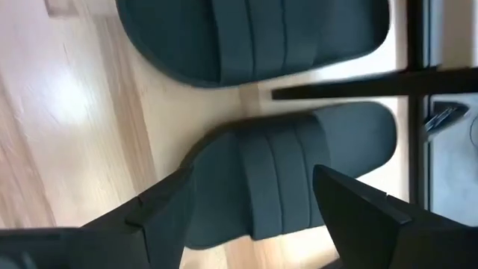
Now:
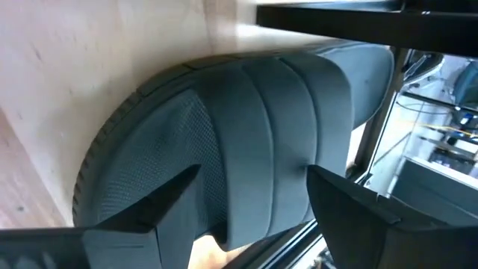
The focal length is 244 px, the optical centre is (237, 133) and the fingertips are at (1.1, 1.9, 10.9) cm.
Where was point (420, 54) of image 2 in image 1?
[442, 106]
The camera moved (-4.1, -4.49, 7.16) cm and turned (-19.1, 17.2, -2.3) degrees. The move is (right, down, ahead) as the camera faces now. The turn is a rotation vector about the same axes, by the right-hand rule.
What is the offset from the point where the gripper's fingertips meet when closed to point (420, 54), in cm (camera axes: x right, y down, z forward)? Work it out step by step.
Same point in image 1: (442, 106)
Lens distortion: small
Corrected for the turn = (442, 106) rotated by (19.1, -17.2, 2.3) degrees = (353, 36)
Disparity in x = 353 − 420 = -67 px
Pixels from centre = 353 − 237 = 116 px
Depth = (focal length × move right − pixels from centre × move ahead) / disparity = (244 × (-4.1) − 116 × 7.16) / (-67) = (-1000.4 − 830.56) / (-67) = -1830.96 / (-67) = 27.3 cm
Right of the camera ≈ 20.7 cm
Down from the camera ≈ -8.9 cm
Offset = (right, down, depth) − fingertips = (20.7, -8.9, 27.3) − (1.1, 1.9, 10.9) = (19.6, -10.8, 16.4) cm
Would closing now pinch that exact spot? no
